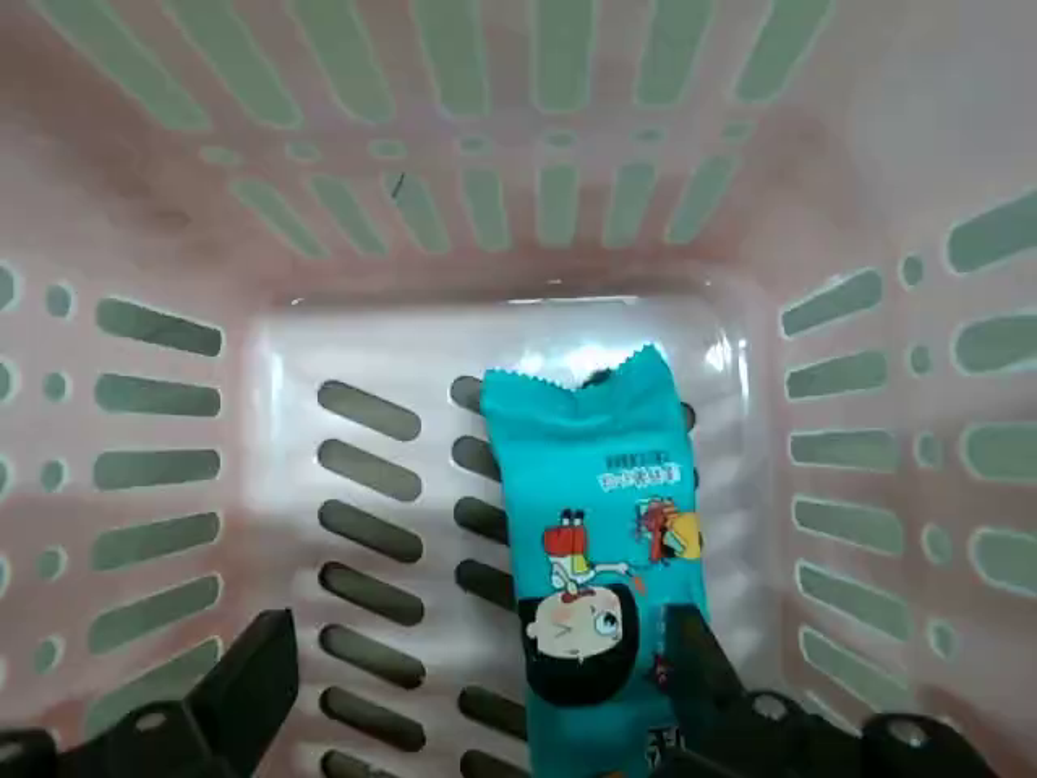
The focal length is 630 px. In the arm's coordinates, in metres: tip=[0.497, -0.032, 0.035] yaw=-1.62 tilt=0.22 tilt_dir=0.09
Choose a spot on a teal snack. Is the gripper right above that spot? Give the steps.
Teal snack: pixel (598, 551)
Spot straight below the gripper: (495, 587)
Error right in the image ≈ 0.027 m
Error up in the image ≈ 0.016 m
Image right, in the arm's axes = (cos(yaw), sin(yaw)) = (cos(-1.62), sin(-1.62)) = (-0.049, -0.999)
Image up, in the arm's axes = (-sin(yaw), cos(yaw)) = (0.999, -0.049)
Move = error right × image right + error up × image up = 0.027 × (-0.049, -0.999) + 0.016 × (0.999, -0.049) = (0.015, -0.028) m
Target = tip + move = (0.497, -0.032) + (0.015, -0.028) = (0.512, -0.060) m
Length of the move = √(0.015² + (-0.028)²) = 0.032 m
Lined up (within 0.02 m)? 0.032 ≥ 0.02, so no
